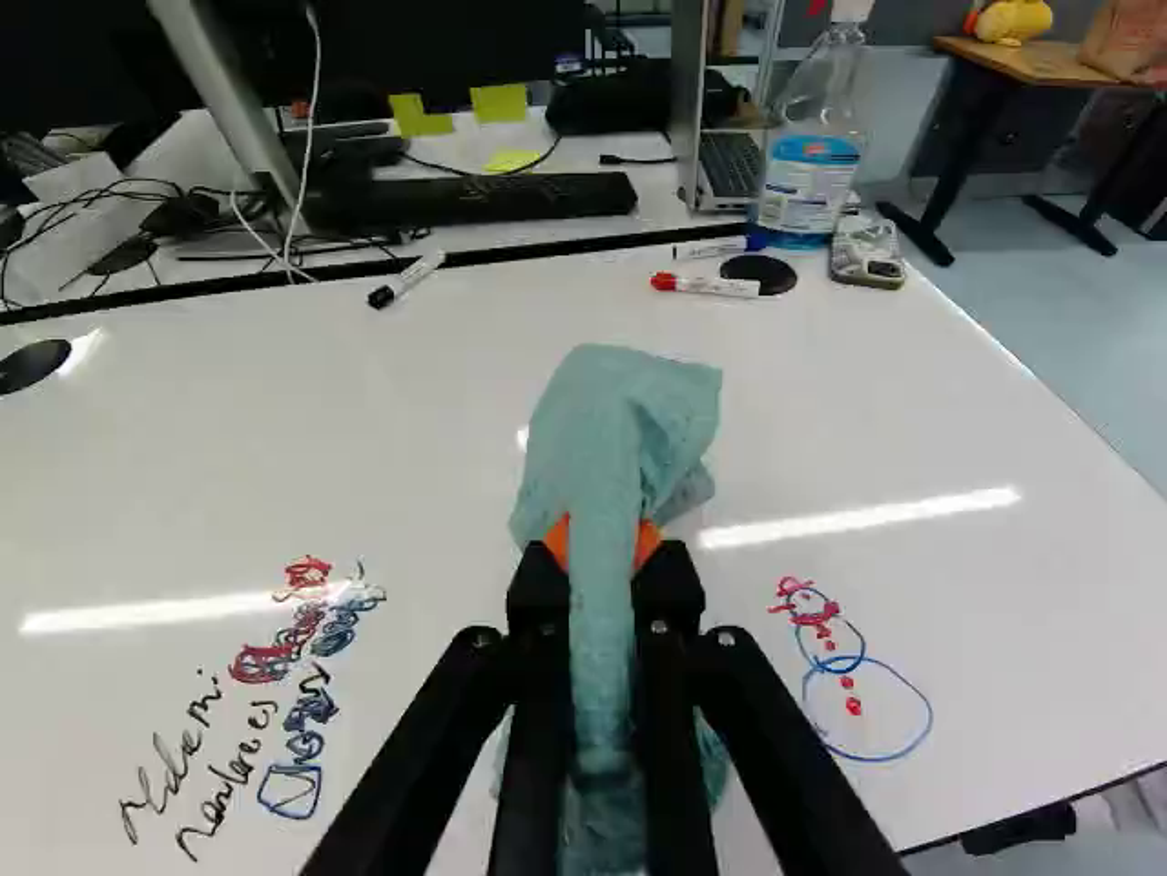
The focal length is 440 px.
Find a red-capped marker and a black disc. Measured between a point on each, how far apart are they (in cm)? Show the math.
Red-capped marker: at (712, 285), depth ≈ 49.1 cm
Black disc: at (763, 272), depth ≈ 51.7 cm
Offset across the image ≈ 7.3 cm
Depth offset = 51.7 − 49.1 = 2.6 cm
Straight-line distance = √(offset across the image² + depth offset²) = √(7.3² + 2.6²) = 7.7 cm
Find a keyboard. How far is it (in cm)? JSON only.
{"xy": [471, 198], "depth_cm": 59.6}
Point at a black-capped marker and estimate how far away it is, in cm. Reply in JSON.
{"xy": [405, 280], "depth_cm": 51.0}
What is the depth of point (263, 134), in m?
0.427
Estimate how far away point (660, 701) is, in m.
0.105
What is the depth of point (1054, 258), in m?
2.026
